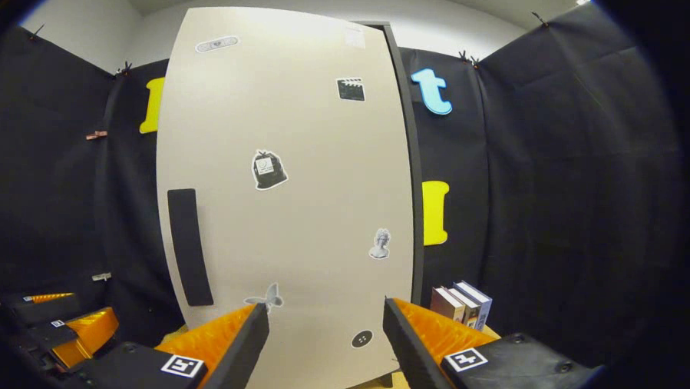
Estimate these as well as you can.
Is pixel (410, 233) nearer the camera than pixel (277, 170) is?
No
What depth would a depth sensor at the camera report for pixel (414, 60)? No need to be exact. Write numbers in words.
One hundred one centimetres
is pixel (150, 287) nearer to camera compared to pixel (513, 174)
Yes
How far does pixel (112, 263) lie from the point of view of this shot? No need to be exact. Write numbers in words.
Sixty-one centimetres
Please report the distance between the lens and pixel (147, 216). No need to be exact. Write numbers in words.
Seventy centimetres
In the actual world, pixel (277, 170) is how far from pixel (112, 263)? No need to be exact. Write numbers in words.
Ninety-five centimetres
